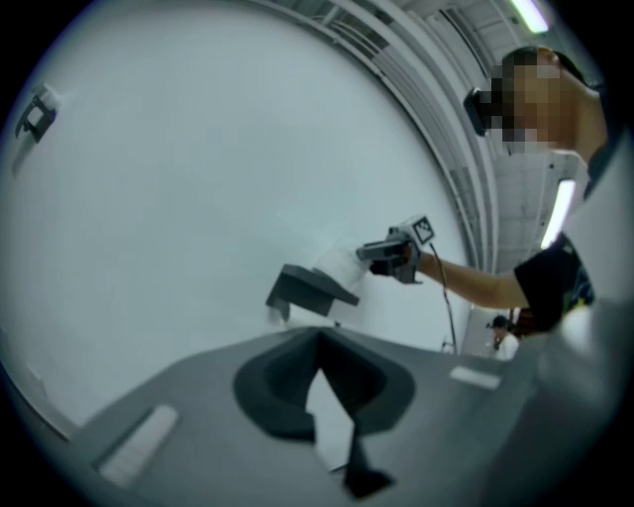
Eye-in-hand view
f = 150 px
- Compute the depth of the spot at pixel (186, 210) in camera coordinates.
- About 231 mm
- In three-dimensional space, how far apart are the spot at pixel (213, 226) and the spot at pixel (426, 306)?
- About 1076 mm
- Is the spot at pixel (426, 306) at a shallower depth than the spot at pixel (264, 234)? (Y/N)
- N
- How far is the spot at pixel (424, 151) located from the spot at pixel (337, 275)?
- About 1495 mm
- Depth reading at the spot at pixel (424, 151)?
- About 1009 mm
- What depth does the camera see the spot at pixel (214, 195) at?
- About 260 mm
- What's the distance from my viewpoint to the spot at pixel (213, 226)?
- About 259 mm
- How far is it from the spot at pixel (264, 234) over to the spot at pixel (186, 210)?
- About 169 mm
